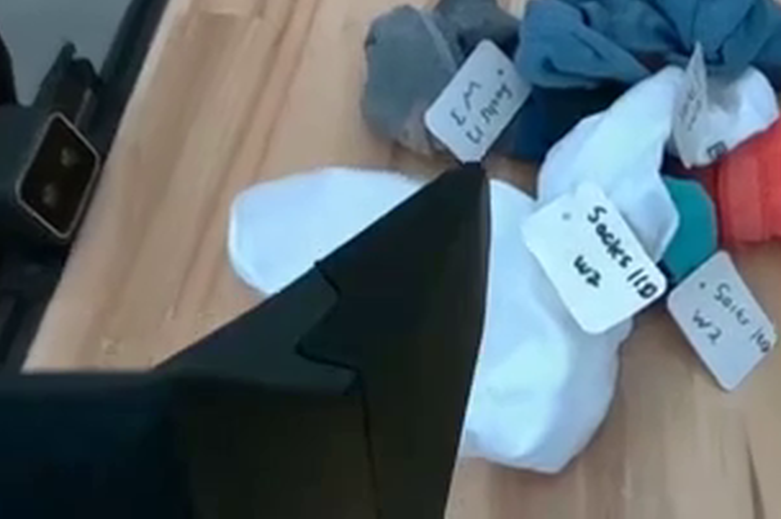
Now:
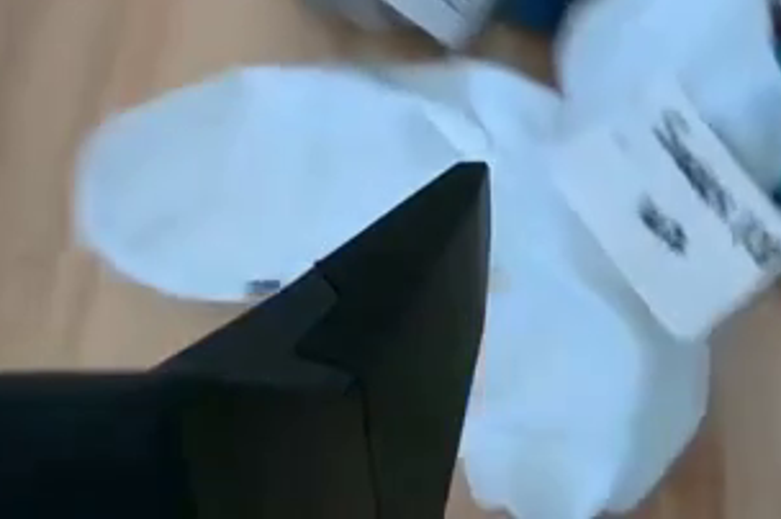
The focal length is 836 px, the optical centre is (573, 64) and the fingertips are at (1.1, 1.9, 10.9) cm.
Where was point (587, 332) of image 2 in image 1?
[535, 334]
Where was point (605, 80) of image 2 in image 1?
[562, 186]
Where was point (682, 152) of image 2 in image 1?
[603, 229]
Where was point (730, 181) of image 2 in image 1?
[632, 250]
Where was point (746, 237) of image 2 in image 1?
[638, 284]
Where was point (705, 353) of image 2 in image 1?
[612, 362]
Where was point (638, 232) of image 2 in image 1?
[573, 274]
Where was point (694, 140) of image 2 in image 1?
[612, 223]
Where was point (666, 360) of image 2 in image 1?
[584, 349]
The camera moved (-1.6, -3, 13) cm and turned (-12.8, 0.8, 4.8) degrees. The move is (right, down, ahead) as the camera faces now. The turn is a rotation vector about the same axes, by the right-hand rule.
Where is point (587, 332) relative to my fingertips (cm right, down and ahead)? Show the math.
Same point in image 1: (535, 334)
Lens distortion: small
Without the rotation = (535, 334) rotated by (12.8, -0.8, -4.8) degrees = (539, 141)
Disparity in y = 141 - 332 = -191 px
Pixels from centre = 141 - 64 = 77 px
Depth = (focal length * move down - pixels from centre * move ahead) / disparity = (836 * (-3) - 77 * 13) / (-191) = (-2508 - 1001) / (-191) = -3509 / (-191) = 18.4 cm
Right of the camera = (x - centre x) * depth / focal length = (587 - 573) * 18.4 / 836 = 0.3 cm
Down from the camera = (y - centre y) * depth / focal length = (332 - 64) * 18.4 / 836 = 5.9 cm
Offset = (right, down, depth) - fingertips = (0.3, 5.9, 18.4) - (1.1, 1.9, 10.9) = (-0.8, 4.0, 7.5) cm
Would the fingertips close on that exact spot? no
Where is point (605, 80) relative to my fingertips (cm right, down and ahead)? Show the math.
Same point in image 1: (562, 186)
Lens distortion: small
Without the rotation = (562, 186) rotated by (12.8, -0.8, -4.8) degrees = (553, -1)
Disparity in y = -1 - 80 = -81 px
Pixels from centre = -1 - 64 = -65 px
Depth = (focal length * move down - pixels from centre * move ahead) / disparity = (836 * (-3) - (-65) * 13) / (-81) = (-2508 - (-845)) / (-81) = -1663 / (-81) = 20.5 cm
Right of the camera = (x - centre x) * depth / focal length = (605 - 573) * 20.5 / 836 = 0.8 cm
Down from the camera = (y - centre y) * depth / focal length = (80 - 64) * 20.5 / 836 = 0.4 cm
Offset = (right, down, depth) - fingertips = (0.8, 0.4, 20.5) - (1.1, 1.9, 10.9) = (-0.3, -1.5, 9.6) cm
Would the fingertips close on that exact spot? no
